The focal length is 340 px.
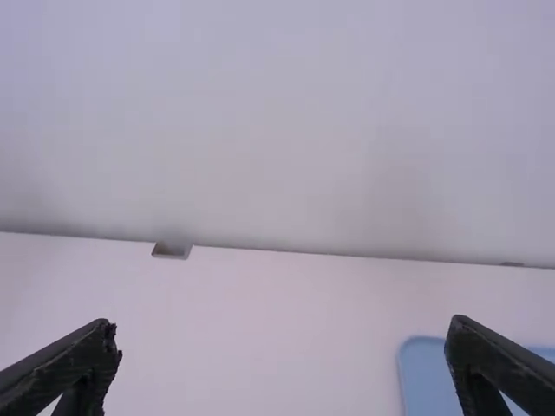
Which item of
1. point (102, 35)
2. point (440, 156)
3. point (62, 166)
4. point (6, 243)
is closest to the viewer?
point (102, 35)

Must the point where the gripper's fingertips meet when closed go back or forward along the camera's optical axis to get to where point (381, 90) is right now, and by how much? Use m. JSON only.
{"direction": "forward", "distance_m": 0.316}

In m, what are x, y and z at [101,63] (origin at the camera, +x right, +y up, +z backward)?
(-0.223, 0.188, -0.426)

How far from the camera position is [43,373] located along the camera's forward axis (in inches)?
2.67

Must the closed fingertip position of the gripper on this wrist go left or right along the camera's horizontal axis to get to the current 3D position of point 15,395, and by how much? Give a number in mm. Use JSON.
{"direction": "left", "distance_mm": 48}

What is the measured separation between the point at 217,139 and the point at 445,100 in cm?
30.0

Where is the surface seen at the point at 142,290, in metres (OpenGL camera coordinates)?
(-0.213, -0.123, -0.531)

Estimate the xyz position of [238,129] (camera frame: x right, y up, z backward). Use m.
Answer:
(-0.056, 0.113, -0.466)

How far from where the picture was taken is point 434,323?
48.5cm

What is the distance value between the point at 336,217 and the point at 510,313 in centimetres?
29.1

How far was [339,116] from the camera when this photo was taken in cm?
43.8

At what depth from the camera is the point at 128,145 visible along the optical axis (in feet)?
1.649

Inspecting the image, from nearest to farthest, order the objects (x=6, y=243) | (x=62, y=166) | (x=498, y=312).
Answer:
(x=498, y=312) → (x=62, y=166) → (x=6, y=243)

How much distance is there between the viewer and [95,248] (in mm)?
597

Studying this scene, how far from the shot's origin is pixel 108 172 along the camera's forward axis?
1.776 feet

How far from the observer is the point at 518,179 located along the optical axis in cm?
47.0

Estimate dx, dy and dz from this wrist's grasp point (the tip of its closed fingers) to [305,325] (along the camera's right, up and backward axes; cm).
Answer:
(3.8, -12.7, -39.0)

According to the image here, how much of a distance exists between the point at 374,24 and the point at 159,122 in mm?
300

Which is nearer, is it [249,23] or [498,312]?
[249,23]

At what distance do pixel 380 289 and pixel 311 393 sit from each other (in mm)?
192

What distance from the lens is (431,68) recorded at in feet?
1.271

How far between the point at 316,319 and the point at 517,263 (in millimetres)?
370

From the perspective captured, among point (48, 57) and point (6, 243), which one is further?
point (6, 243)

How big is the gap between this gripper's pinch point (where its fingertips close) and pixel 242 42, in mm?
378

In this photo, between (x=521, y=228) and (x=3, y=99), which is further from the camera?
(x=521, y=228)

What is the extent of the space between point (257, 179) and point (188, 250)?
18.5 cm

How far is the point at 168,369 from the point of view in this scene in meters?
0.441
